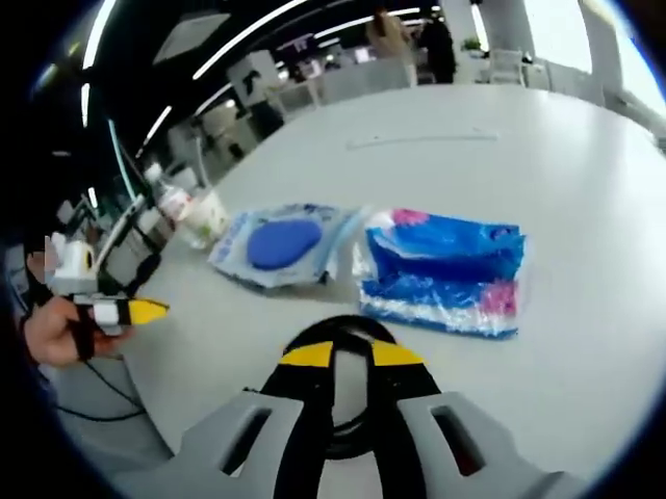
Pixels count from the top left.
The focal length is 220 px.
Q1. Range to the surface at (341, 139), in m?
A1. around 0.448m

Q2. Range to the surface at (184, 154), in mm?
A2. around 3435mm

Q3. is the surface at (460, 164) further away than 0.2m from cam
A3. yes

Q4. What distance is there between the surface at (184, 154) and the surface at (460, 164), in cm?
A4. around 499.4cm

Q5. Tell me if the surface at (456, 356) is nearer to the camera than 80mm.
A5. no

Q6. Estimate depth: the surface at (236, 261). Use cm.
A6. around 26.0cm

